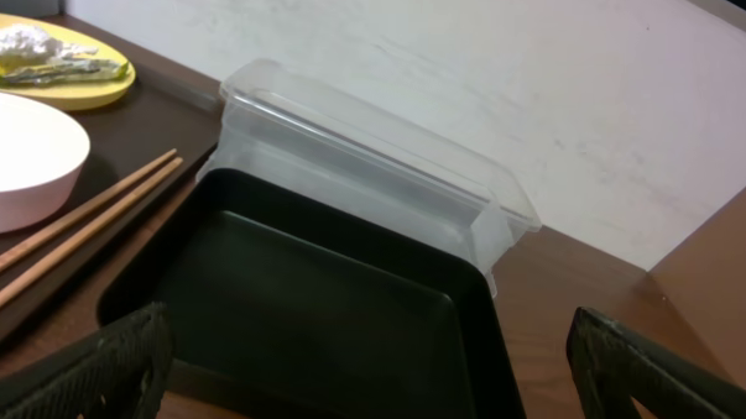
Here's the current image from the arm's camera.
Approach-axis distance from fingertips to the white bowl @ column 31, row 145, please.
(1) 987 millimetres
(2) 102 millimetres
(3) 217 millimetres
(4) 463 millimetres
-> (3) 217 millimetres
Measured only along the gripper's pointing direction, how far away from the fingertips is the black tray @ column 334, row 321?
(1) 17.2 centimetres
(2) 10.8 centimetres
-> (1) 17.2 centimetres
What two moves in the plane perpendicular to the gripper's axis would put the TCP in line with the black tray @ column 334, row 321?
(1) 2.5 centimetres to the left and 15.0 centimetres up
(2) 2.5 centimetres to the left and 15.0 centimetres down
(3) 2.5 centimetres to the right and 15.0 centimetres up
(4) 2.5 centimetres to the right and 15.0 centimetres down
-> (2) 2.5 centimetres to the left and 15.0 centimetres down
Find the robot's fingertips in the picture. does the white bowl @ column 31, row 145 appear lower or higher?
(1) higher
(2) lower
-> (1) higher
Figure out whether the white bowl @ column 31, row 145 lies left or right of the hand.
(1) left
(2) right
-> (1) left
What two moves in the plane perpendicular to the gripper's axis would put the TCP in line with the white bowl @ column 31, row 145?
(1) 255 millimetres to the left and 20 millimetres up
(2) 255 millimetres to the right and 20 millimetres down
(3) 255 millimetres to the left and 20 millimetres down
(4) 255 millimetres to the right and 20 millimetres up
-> (3) 255 millimetres to the left and 20 millimetres down
